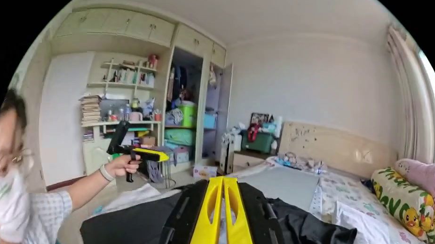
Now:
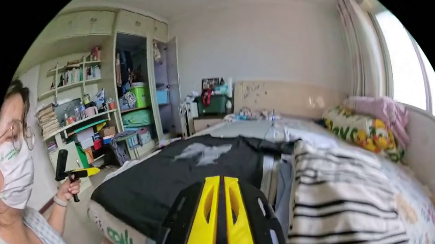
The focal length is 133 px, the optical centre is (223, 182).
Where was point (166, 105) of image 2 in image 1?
[211, 130]
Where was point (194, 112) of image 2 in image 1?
[237, 145]
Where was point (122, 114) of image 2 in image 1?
[166, 128]
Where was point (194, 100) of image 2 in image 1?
[239, 133]
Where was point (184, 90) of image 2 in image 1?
[231, 120]
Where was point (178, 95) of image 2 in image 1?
[225, 124]
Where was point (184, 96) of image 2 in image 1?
[230, 126]
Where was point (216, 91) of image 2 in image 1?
[263, 128]
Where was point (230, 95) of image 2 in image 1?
[277, 136]
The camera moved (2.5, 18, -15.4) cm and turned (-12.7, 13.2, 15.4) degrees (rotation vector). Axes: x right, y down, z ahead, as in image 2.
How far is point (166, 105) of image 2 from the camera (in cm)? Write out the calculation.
Same point in image 1: (211, 130)
Lens distortion: too large to triangulate
Depth ≈ 271.6 cm
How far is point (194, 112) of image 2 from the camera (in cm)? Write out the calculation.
Same point in image 1: (237, 145)
Lens distortion: too large to triangulate
Depth ≈ 227.5 cm
